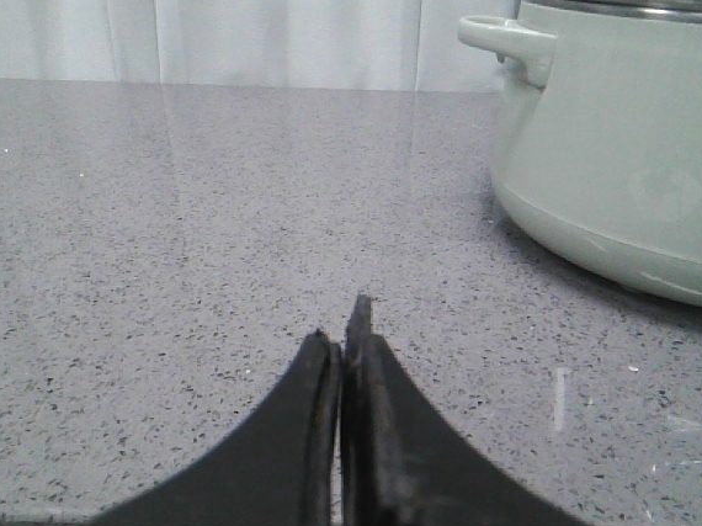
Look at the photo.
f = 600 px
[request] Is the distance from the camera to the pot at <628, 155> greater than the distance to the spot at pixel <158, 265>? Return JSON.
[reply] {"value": false}
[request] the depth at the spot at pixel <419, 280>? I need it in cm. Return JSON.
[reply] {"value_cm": 32.0}
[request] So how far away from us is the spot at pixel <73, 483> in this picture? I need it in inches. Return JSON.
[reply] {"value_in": 7.7}
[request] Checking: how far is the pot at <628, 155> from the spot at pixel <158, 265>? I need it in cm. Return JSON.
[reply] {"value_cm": 24.0}
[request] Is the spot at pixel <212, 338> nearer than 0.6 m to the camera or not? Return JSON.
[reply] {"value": true}
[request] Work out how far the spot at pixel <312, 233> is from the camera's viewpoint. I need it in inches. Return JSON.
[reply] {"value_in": 14.5}
